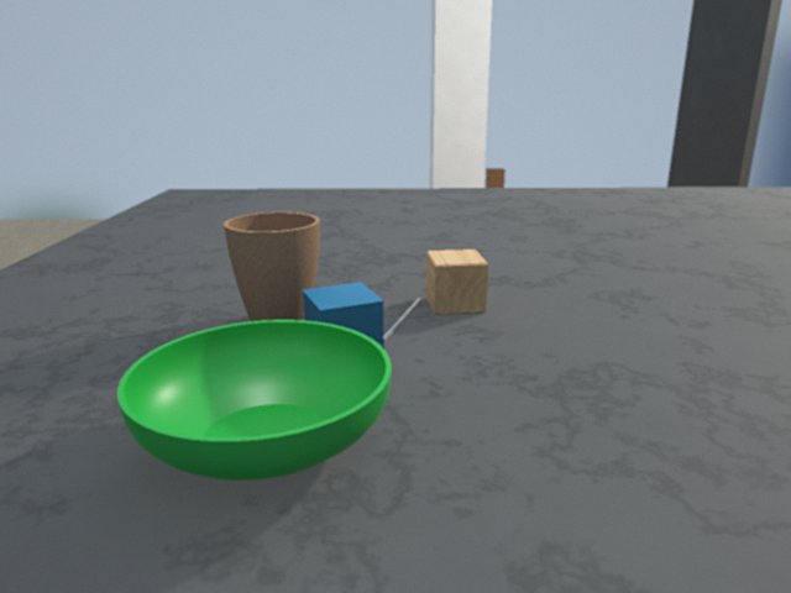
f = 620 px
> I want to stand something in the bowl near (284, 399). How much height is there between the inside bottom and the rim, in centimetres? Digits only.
3.4
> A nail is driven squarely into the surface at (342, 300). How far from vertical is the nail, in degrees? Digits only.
1
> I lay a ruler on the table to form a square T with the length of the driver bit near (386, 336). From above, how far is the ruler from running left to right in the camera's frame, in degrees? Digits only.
19
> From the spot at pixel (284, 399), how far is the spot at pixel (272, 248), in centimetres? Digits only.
10.5
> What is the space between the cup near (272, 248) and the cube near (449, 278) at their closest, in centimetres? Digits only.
8.0
